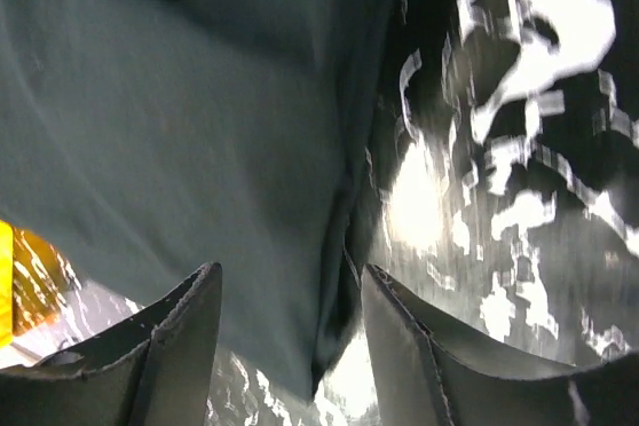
Operator: The black cloth @ (x=165, y=133) within 0.05 metres of the fingers' ends? Yes or no?
Robot: No
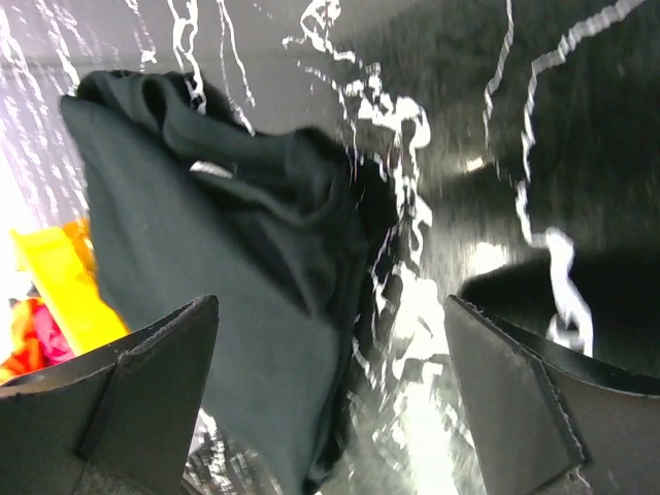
Operator: The black cloth @ (x=269, y=239) within 0.09 metres of the fingers' ends? Yes or no?
Robot: Yes
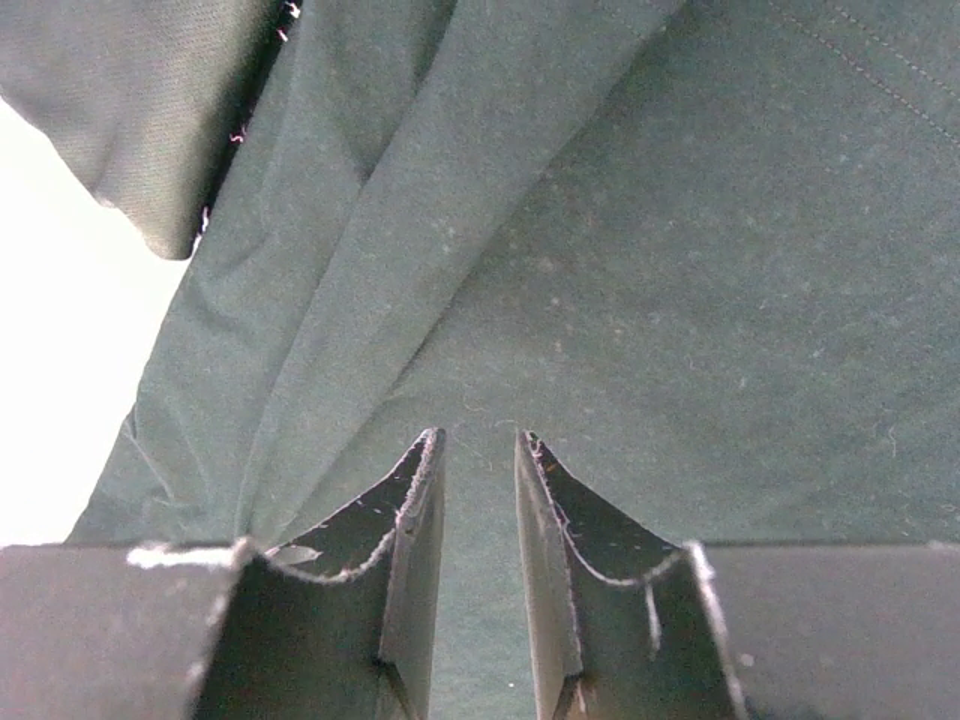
Operator: The black cloth @ (x=645, y=233) within 0.2 metres of the fingers' ends? Yes or no?
Robot: Yes
